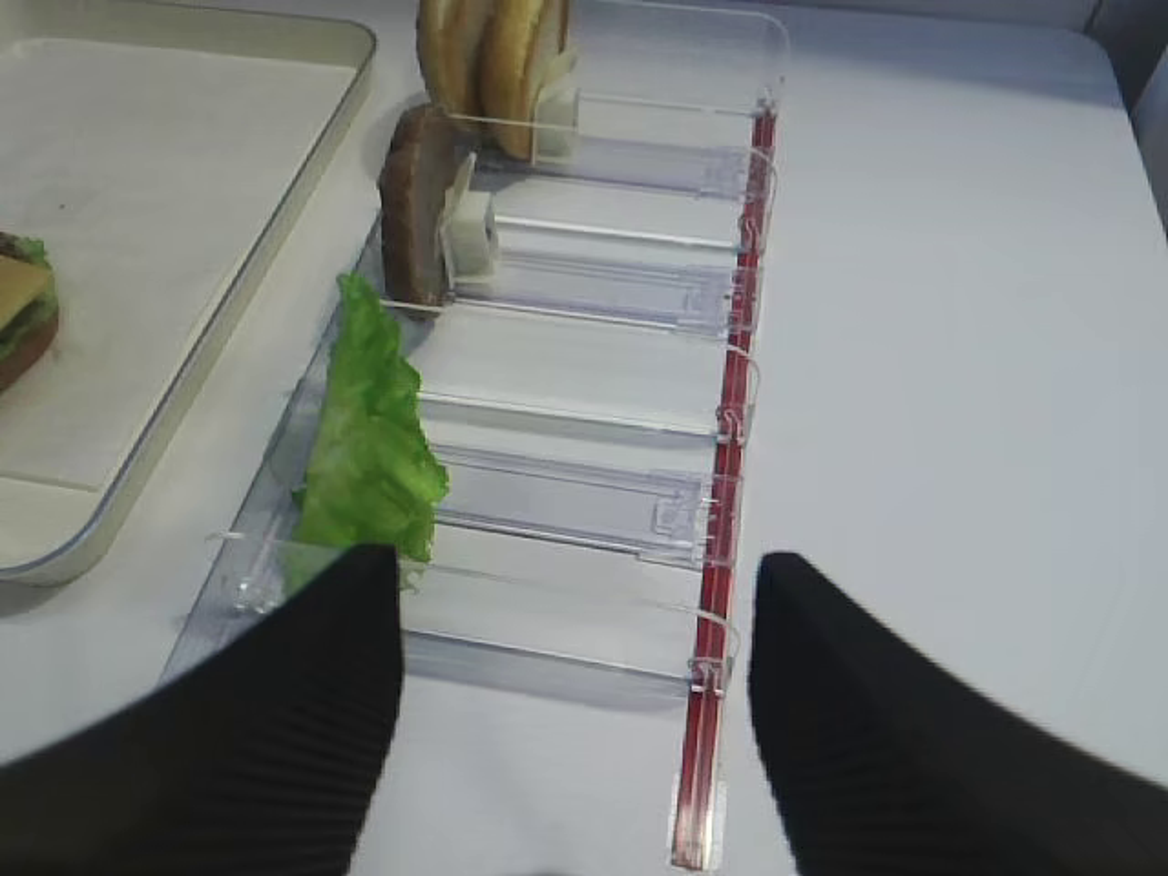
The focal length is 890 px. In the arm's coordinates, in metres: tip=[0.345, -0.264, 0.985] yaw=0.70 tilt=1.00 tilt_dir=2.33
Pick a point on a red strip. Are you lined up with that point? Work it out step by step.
Red strip: at (703, 721)
Where the gripper would land, going straight down: (629, 846)
Offset right in the picture ≈ 0.026 m
Offset up in the picture ≈ 0.038 m
Picture right, in the arm's axes = (cos(yaw), sin(yaw)) = (cos(0.70), sin(0.70)) = (0.765, 0.644)
Picture up, in the arm's axes = (-sin(yaw), cos(yaw)) = (-0.644, 0.765)
Move = offset right × picture right + offset up × picture up = 0.026 × (0.765, 0.644) + 0.038 × (-0.644, 0.765) = (-0.005, 0.046) m
New position = tip + move = (0.345, -0.264) + (-0.005, 0.046) = (0.340, -0.218) m
Length of the move = √((-0.005)² + 0.046²) = 0.046 m
Lined up (within 0.02 m)? 0.046 ≥ 0.02, so no
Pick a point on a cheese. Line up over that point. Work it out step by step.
Cheese: at (22, 281)
Where the gripper would land, going straight down: (629, 846)
Offset right in the picture ≈ -0.240 m
Offset up in the picture ≈ 0.202 m
Picture right, in the arm's axes = (cos(yaw), sin(yaw)) = (cos(0.70), sin(0.70)) = (0.765, 0.644)
Picture up, in the arm's axes = (-sin(yaw), cos(yaw)) = (-0.644, 0.765)
Move = offset right × picture right + offset up × picture up = -0.240 × (0.765, 0.644) + 0.202 × (-0.644, 0.765) = (-0.314, 0.000) m
New position = tip + move = (0.345, -0.264) + (-0.314, 0.000) = (0.031, -0.264) m
Length of the move = √((-0.314)² + 0.000²) = 0.314 m
Lined up before moving (within 0.02 m)? 0.314 ≥ 0.02, so no
